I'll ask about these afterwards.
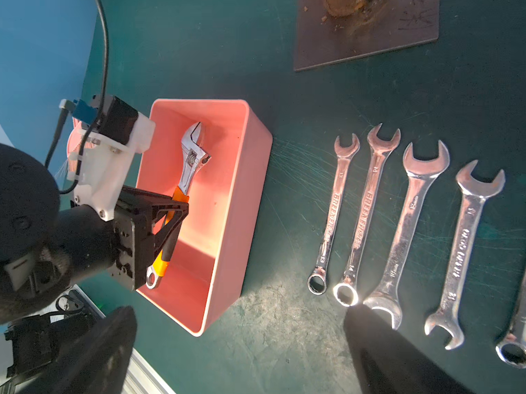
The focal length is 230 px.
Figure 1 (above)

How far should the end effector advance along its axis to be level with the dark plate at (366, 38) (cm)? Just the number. 24.0
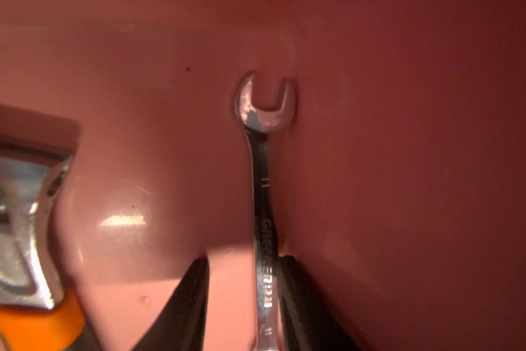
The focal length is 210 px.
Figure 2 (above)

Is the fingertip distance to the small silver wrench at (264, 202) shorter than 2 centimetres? no
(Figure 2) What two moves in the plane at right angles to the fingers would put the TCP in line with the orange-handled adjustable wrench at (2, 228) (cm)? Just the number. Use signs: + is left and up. [+7.5, +4.2]
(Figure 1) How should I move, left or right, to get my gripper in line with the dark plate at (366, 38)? right
